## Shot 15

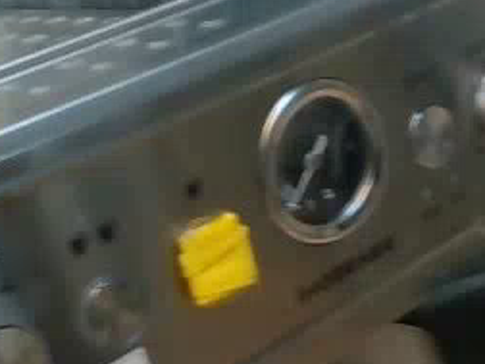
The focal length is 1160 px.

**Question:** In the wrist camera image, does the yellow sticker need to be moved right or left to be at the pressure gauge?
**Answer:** Right.

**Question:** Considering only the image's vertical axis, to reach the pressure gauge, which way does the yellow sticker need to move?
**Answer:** Up.

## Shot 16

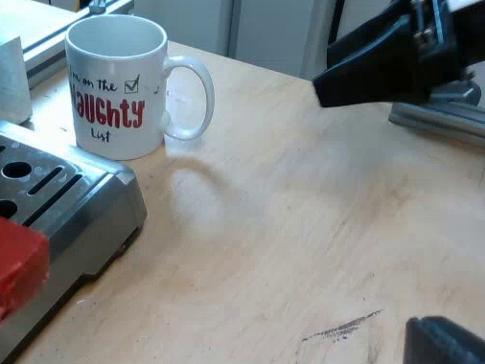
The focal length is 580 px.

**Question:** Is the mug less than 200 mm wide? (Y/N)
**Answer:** Y.

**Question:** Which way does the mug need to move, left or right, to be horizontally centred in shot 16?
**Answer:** Right.

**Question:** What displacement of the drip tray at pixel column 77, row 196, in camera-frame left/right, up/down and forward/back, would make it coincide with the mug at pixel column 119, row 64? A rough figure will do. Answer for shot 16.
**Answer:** Right: 19 mm; up: 104 mm; forward: 68 mm.

